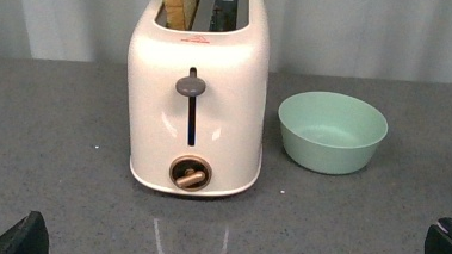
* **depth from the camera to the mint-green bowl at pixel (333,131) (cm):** 58
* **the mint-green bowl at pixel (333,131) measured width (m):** 0.11
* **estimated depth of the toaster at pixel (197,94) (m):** 0.38
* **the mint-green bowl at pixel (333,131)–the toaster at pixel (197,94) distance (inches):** 10
